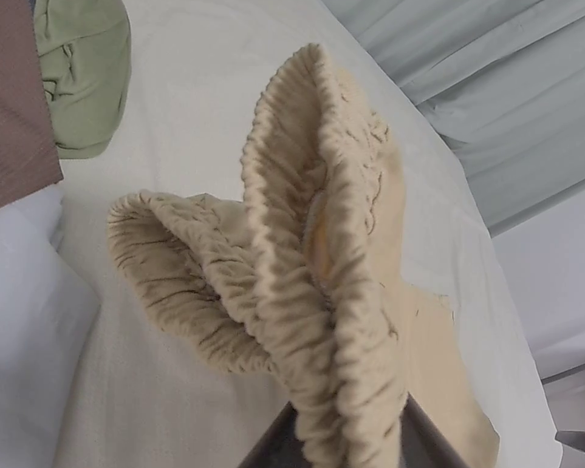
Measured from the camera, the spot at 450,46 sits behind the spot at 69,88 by 868 mm.
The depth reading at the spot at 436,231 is 617 mm.
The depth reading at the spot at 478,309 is 591 mm.
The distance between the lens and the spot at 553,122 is 1198 mm.
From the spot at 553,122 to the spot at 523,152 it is 232 mm.
